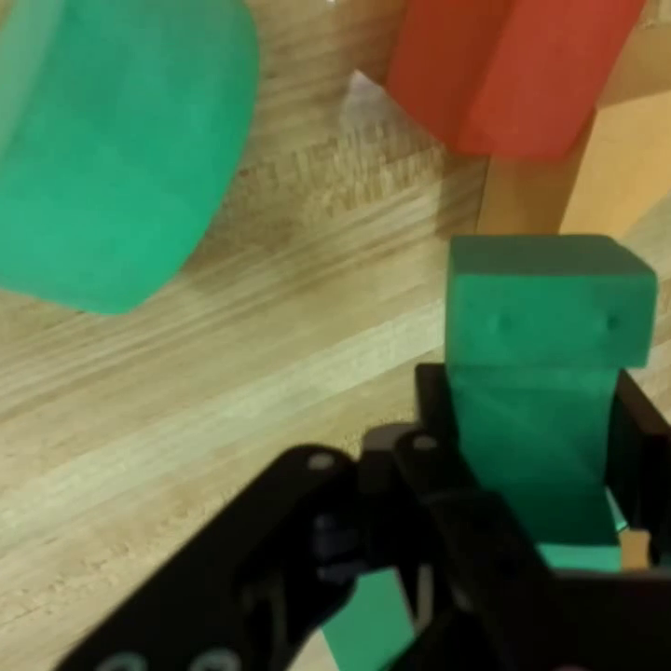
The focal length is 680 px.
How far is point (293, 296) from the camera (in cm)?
20.9
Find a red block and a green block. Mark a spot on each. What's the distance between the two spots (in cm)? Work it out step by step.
Red block: at (514, 79), depth ≈ 15.0 cm
Green block: at (548, 321), depth ≈ 13.6 cm
Difference in the image plane ≈ 5.4 cm
Depth difference = 15.0 - 13.6 = 1.4 cm
Total distance = √(difference in the image plane² + depth difference²) = √(5.4² + 1.4²) = 5.6 cm
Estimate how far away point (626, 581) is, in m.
0.094
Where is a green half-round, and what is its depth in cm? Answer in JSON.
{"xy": [91, 167], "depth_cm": 11.8}
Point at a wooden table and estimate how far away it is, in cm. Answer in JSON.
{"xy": [129, 447], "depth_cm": 21.7}
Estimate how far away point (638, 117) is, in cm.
17.5
